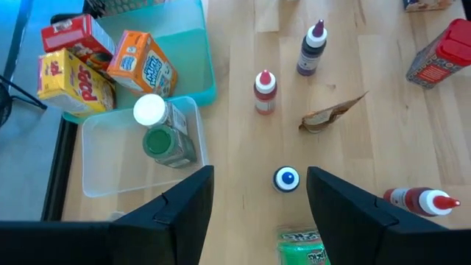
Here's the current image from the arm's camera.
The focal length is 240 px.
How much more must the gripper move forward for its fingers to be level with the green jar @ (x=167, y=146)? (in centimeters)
18.4 cm in the pointing direction.
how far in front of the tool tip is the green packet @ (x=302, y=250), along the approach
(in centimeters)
Around 9.3 cm forward.
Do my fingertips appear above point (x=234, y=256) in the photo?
Yes.
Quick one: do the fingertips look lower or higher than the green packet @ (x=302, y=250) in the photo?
In the photo, the fingertips appear higher than the green packet @ (x=302, y=250).
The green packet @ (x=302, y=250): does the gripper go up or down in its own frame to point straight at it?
Shift down.
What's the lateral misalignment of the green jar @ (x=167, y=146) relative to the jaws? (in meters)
From here, 0.101 m left.
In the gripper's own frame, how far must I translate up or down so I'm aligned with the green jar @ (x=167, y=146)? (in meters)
The gripper should go 0.062 m down.
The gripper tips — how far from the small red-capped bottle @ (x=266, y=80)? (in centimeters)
About 23.1 cm.
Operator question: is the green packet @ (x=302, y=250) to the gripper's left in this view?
No
